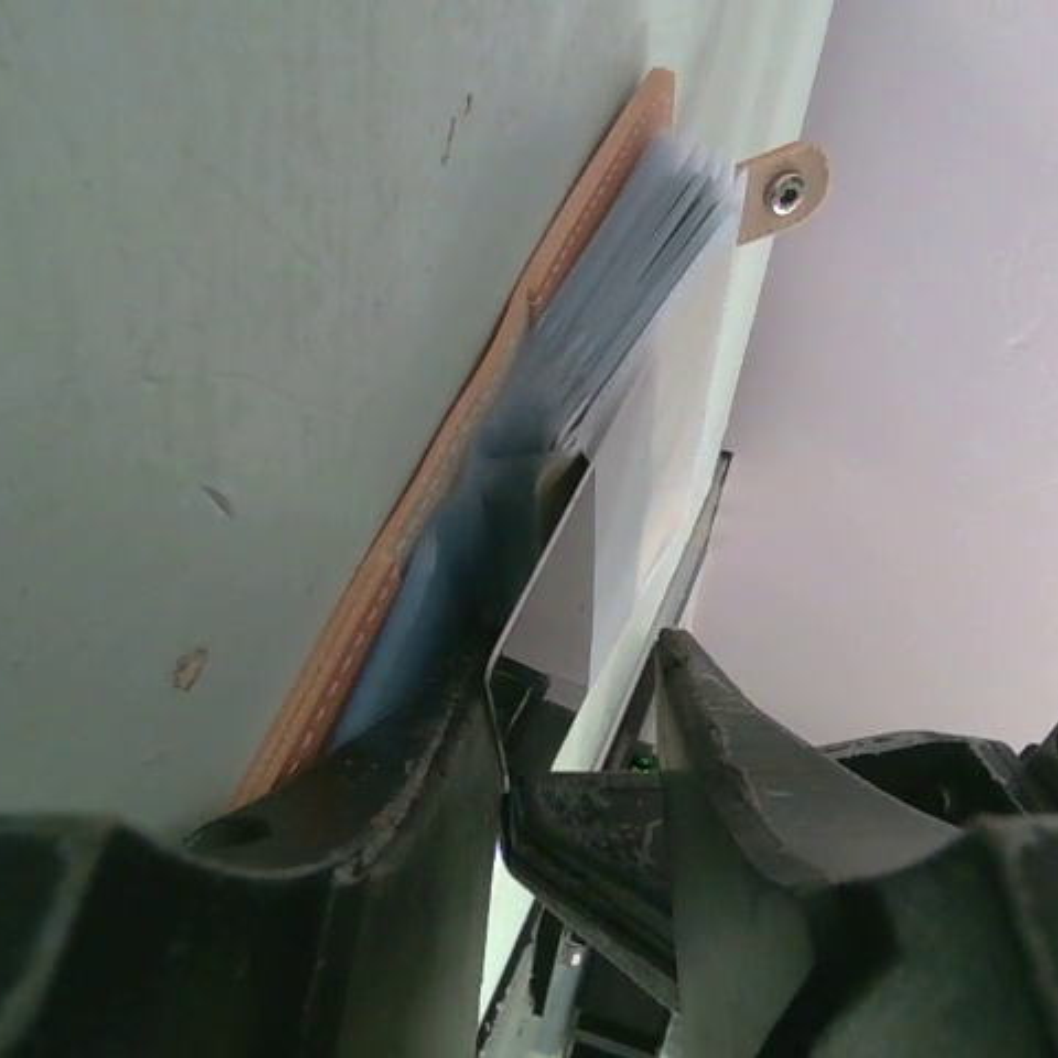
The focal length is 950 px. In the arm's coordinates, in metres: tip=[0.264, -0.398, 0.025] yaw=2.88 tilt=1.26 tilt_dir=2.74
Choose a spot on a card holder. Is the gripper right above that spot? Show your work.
Card holder: pixel (785, 175)
Where the gripper would land: (571, 643)
Offset right in the image ≈ 0.122 m
Offset up in the image ≈ 0.001 m
Image right, in the arm's axes = (cos(yaw), sin(yaw)) = (cos(2.88), sin(2.88)) = (-0.966, 0.259)
Image up, in the arm's axes = (-sin(yaw), cos(yaw)) = (-0.259, -0.966)
Move = offset right · image right + offset up · image up = 0.122 · (-0.966, 0.259) + 0.001 · (-0.259, -0.966) = (-0.118, 0.031) m
New position = tip + move = (0.264, -0.398) + (-0.118, 0.031) = (0.146, -0.367) m
Length of the move = √((-0.118)² + 0.031²) = 0.122 m
Lined up (within 0.02 m)? 0.122 ≥ 0.02, so no
